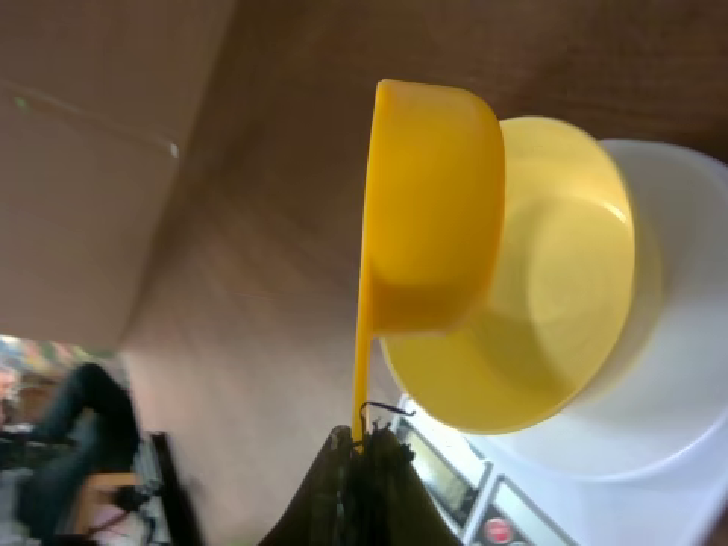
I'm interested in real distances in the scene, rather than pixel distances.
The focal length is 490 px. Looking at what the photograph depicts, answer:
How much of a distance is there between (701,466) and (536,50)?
9.58 inches

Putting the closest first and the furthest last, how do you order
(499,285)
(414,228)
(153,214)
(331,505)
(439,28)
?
1. (331,505)
2. (414,228)
3. (499,285)
4. (439,28)
5. (153,214)

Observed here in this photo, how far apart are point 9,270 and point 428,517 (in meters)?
0.971

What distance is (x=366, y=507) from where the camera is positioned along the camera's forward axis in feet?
0.239

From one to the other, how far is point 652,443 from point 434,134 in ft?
0.460

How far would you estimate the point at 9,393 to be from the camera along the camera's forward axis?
7.709ft

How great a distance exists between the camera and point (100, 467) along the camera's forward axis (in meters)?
1.624

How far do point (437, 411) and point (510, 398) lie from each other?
0.032 m

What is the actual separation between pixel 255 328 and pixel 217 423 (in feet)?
0.388

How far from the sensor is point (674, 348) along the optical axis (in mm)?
170

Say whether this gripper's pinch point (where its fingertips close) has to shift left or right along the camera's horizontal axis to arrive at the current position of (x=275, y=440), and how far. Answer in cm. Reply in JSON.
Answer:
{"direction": "left", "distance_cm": 7.9}

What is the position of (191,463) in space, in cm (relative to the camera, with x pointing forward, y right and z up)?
(56.4, -19.7, -21.8)

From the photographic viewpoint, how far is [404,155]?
105 millimetres

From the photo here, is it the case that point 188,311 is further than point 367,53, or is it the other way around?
point 188,311

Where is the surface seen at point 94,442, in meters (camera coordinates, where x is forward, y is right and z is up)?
(1.599, -0.875, -0.550)

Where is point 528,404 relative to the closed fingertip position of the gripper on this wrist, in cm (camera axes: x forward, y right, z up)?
(9.3, 6.2, -1.6)

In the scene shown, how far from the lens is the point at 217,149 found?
734mm

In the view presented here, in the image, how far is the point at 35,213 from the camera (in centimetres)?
80.9

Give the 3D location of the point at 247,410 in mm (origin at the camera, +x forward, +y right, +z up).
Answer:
(487, -114, -136)

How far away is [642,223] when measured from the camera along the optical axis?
17.0 cm

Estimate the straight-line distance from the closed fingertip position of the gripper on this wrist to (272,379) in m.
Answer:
0.382

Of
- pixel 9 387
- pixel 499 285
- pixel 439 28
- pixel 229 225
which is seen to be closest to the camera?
pixel 499 285

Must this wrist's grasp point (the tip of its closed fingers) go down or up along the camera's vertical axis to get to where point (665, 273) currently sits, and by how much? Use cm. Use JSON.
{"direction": "up", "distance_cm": 3.4}

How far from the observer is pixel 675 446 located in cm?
16.6

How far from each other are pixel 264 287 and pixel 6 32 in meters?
0.575

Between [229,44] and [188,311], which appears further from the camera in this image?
[229,44]
